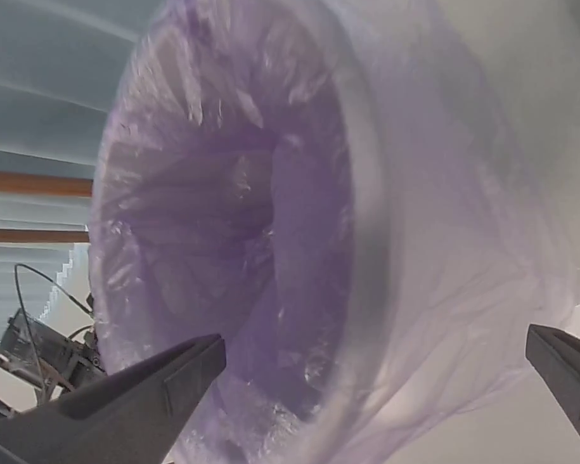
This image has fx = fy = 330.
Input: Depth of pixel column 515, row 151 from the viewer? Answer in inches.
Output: 9.3 inches
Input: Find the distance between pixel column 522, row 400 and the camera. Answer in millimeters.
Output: 228 millimeters
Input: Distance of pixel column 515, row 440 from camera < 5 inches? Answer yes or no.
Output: no
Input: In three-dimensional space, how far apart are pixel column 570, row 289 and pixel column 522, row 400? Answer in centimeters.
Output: 10.8 centimeters
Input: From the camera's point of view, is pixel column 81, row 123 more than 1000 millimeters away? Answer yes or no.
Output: no
